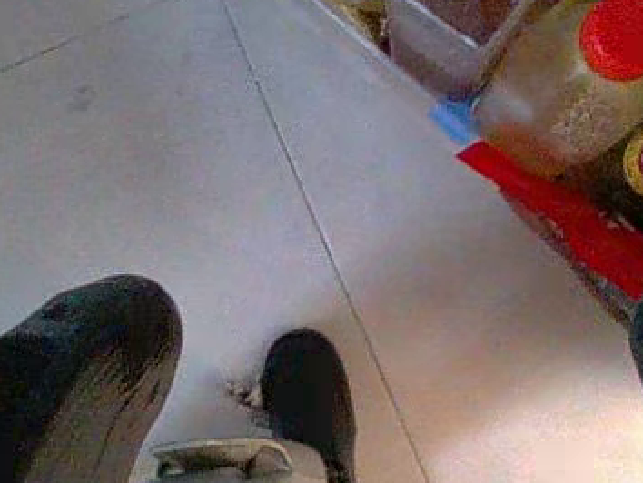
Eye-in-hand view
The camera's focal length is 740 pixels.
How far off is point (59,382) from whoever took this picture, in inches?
2.9in

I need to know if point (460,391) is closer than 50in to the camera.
yep

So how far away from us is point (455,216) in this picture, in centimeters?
64.4cm

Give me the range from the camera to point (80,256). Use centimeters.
68.3cm

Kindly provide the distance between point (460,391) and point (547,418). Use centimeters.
8.1cm

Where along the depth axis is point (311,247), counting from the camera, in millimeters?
665mm

